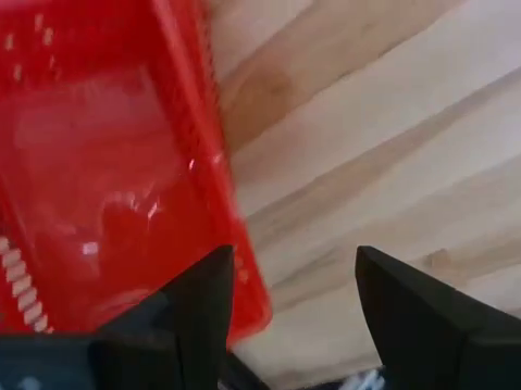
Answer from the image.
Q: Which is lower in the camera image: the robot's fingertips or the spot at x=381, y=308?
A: The spot at x=381, y=308.
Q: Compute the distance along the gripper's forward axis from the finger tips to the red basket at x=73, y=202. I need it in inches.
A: About 4.8 inches.
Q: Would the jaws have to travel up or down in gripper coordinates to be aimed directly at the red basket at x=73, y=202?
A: Down.
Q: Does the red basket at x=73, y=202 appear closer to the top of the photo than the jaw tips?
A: Yes.
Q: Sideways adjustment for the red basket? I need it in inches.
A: Left: 5.4 inches.
